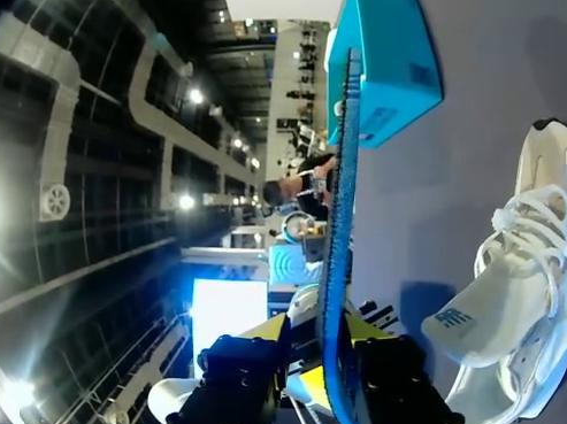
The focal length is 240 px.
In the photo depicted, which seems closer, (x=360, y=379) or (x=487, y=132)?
(x=360, y=379)

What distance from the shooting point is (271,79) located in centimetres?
697.3

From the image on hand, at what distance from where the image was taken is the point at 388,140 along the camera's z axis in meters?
0.555

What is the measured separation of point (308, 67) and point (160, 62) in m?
4.402

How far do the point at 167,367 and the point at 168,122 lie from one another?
717.9cm

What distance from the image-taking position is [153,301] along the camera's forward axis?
5.742 meters

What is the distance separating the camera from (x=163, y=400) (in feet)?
1.091

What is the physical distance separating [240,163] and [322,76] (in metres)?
3.815

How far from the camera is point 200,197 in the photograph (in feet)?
24.347

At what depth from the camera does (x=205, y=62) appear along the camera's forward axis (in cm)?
698.8

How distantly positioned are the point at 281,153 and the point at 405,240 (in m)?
7.184

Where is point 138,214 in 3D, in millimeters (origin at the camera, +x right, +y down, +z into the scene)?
(-3713, 4, 5382)

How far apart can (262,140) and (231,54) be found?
3.290m

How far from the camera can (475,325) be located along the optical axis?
87mm

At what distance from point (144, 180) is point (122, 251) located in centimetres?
184.0

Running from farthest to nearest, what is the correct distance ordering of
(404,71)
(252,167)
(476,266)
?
(252,167), (404,71), (476,266)

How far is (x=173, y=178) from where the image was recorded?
6.681m

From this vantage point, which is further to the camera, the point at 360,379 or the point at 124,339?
the point at 124,339

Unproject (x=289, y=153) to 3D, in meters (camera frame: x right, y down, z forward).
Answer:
(0.153, -1.815, 7.348)

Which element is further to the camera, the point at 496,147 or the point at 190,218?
the point at 190,218

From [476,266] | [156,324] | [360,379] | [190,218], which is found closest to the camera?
[360,379]

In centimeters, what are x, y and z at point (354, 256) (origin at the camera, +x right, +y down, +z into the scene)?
(26.5, 16.8, 86.6)

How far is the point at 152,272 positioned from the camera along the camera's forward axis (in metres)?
5.817
